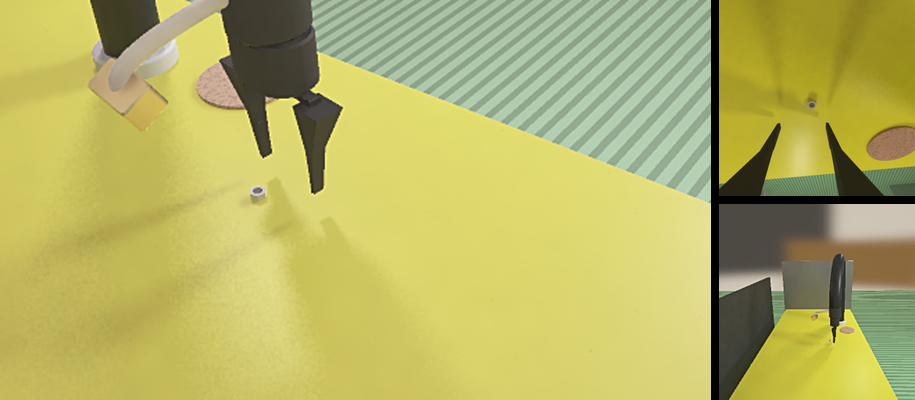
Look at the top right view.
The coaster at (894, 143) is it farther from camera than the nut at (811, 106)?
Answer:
yes
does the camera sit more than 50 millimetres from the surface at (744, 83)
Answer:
yes
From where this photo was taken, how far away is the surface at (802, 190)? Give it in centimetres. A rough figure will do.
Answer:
That's 184 centimetres.
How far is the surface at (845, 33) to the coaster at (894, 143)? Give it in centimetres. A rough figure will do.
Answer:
Around 22 centimetres, point to point.
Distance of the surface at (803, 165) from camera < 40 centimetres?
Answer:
yes
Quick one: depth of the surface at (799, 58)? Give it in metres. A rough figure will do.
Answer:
I'd say 0.13 metres.
